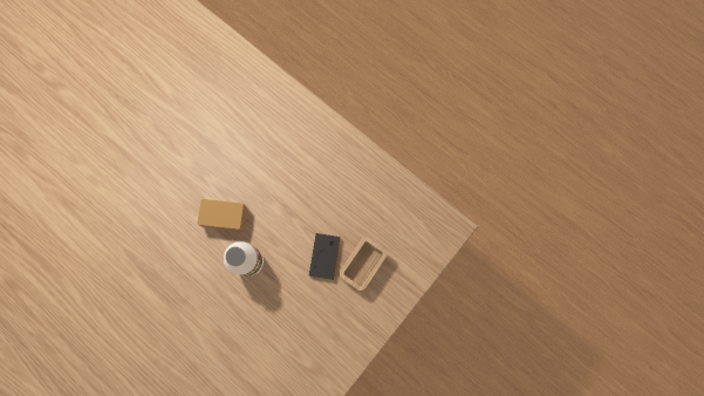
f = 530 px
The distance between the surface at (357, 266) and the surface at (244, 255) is 22.6 centimetres.
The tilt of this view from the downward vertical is 10 degrees.
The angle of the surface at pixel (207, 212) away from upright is 90 degrees.
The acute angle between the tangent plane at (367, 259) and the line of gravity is 89 degrees.
